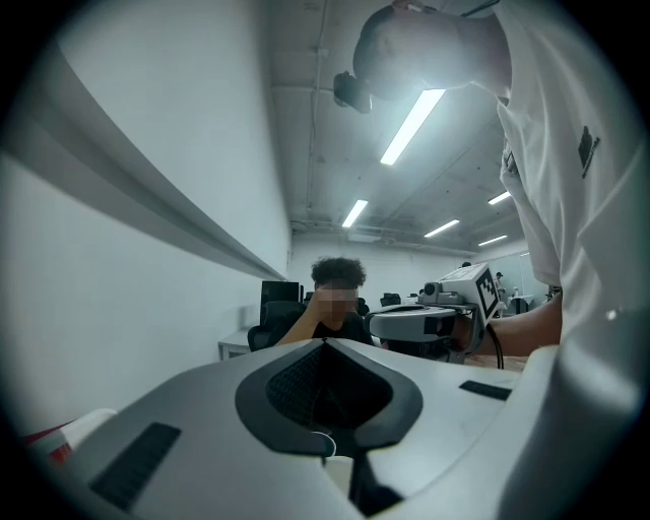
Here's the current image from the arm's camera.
Where along the depth axis is the surface at (280, 232), counting from the camera? Tell me briefly. Answer: Depth: 2.87 m.
Tell me the distance between the surface at (368, 217) and the surface at (379, 132). Tell me briefly. Answer: They're about 2.78 m apart.
Which one is deeper in the image, the surface at (279, 203) or the surface at (327, 142)? Tell me briefly. Answer: Farther: the surface at (279, 203)
I need to know which is nearer the camera, the surface at (368, 217) or the surface at (379, 132). Tell me briefly. Answer: The surface at (379, 132) is closer.
What depth would a depth sensor at the camera report for the surface at (340, 226)? Tell me briefly. Answer: Estimated at 4.81 m.
In three-dimensional space, how far apart are the surface at (327, 142) and the surface at (279, 203)? Tell me briefly. Answer: About 1.34 m apart.
I want to know how far the surface at (228, 296) is from the camera. Tell me briefly. Answer: Its depth is about 1.15 m.
